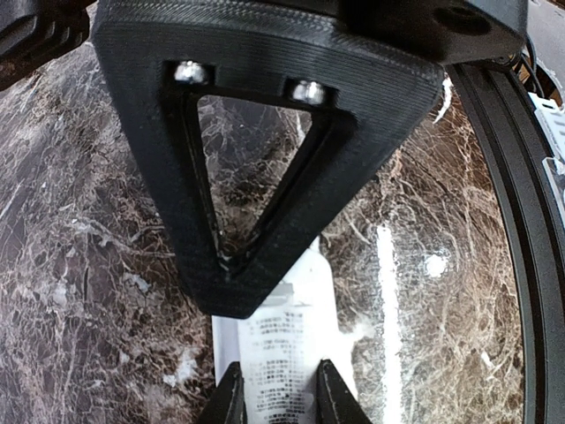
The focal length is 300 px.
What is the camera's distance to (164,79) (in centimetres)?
4.7

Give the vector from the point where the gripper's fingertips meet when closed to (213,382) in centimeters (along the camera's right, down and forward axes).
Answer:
(-2.9, 1.8, 2.1)

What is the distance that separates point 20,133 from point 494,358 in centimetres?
35.3

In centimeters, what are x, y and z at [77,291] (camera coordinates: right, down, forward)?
(-10.3, 4.0, 13.0)

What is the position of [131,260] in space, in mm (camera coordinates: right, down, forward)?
(-71, 23, 137)

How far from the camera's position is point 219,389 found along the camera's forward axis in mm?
73

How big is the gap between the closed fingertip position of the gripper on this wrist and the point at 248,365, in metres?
0.012

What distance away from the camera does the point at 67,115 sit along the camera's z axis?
7.24 inches

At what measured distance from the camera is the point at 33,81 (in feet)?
0.694

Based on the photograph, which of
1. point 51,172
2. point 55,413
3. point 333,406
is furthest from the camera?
point 51,172

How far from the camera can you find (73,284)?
0.432ft

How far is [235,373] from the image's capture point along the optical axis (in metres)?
0.084

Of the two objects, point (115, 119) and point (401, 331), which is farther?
point (115, 119)

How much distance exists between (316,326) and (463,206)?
10.8 cm

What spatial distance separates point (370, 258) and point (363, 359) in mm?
46

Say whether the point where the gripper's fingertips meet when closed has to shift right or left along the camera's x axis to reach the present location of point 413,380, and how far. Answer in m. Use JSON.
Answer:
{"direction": "right", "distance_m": 0.059}

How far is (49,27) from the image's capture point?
0.165 ft

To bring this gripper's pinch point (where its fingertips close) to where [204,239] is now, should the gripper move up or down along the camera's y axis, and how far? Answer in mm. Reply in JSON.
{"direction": "up", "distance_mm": 48}

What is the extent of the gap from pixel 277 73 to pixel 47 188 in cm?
18.5

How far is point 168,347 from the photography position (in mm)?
120

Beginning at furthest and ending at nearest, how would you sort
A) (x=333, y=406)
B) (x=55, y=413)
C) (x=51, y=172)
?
(x=51, y=172)
(x=55, y=413)
(x=333, y=406)

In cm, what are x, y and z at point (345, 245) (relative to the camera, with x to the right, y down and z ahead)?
(3.3, 1.5, 13.8)

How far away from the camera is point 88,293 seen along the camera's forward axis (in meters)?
0.130

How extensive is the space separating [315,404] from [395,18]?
10.5cm

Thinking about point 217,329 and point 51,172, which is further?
point 51,172

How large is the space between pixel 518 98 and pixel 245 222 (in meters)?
0.239
